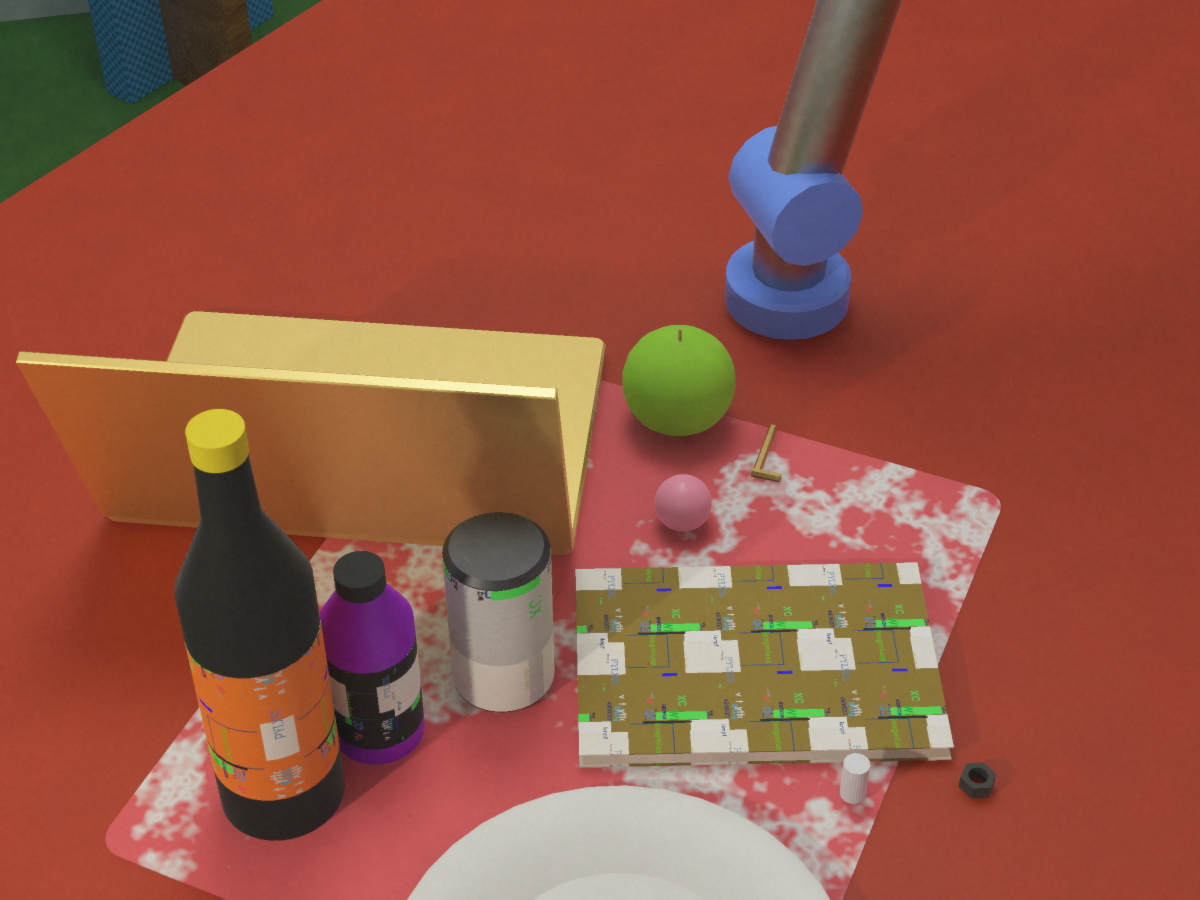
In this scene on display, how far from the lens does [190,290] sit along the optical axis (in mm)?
1556

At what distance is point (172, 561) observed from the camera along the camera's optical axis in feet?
4.38

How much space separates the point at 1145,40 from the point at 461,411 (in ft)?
3.14

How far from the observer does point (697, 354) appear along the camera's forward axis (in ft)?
4.53

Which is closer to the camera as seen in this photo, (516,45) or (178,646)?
(178,646)

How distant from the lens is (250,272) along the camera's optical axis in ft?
5.16

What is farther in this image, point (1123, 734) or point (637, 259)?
point (637, 259)

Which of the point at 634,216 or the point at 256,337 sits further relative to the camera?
the point at 634,216

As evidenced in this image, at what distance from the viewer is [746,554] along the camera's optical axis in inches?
52.67

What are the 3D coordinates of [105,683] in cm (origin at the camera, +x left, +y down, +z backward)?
(32.1, 15.1, -125.6)

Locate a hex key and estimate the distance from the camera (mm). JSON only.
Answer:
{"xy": [763, 456], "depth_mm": 1402}

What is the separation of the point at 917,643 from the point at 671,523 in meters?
0.19

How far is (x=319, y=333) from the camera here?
149.6 cm

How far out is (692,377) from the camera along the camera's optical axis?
1374 mm

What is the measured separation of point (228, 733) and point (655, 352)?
0.44 metres

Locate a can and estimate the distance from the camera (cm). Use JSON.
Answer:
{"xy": [499, 610], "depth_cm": 116.6}

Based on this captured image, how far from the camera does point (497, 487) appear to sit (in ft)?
4.13

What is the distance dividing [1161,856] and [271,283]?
2.680 ft

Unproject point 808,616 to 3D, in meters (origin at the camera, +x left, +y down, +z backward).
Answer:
(-0.138, 0.110, -1.279)
